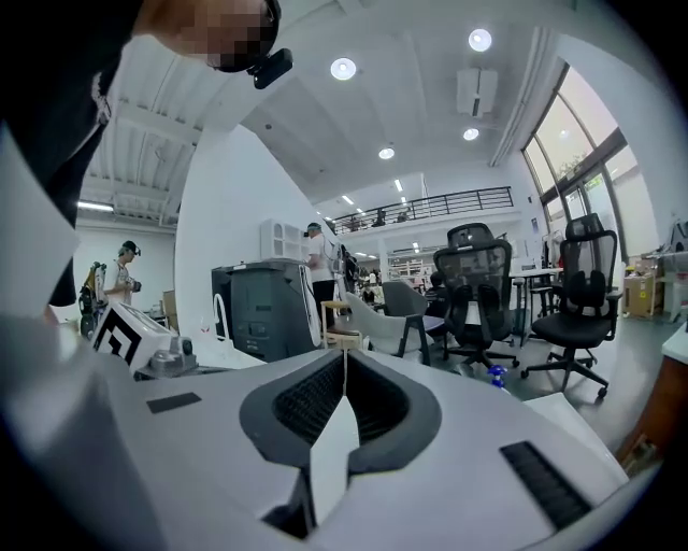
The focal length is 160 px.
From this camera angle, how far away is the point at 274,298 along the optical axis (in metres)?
1.070

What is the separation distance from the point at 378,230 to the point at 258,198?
4564 mm

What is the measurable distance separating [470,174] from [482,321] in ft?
20.413

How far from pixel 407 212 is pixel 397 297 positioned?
18.211 feet

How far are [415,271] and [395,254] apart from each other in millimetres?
1098

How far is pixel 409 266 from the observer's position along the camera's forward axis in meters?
6.357

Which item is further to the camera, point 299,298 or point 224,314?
point 299,298

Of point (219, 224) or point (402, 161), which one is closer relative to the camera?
point (219, 224)

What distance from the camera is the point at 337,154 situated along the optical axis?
5412 mm

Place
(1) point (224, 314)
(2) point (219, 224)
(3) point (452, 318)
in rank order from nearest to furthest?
(1) point (224, 314) → (3) point (452, 318) → (2) point (219, 224)

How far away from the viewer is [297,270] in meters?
1.276

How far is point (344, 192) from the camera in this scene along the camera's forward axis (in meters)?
6.759

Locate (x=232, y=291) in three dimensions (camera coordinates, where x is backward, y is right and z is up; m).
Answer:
(-1.138, -0.892, -0.154)

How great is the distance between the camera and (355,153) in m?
5.361

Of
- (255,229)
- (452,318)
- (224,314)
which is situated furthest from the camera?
(255,229)

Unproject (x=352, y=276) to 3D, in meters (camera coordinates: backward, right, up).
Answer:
(-3.663, 0.151, -0.099)

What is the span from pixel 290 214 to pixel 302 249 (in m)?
0.862

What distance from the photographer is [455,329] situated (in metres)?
0.992

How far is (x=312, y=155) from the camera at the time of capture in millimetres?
5373

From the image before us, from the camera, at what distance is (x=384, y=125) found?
4.122m

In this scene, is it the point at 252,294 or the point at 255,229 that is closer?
the point at 252,294

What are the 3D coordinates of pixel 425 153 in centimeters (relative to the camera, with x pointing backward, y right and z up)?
(-490.7, 295.6, 438.5)

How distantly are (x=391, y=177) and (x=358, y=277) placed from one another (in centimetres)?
483.4
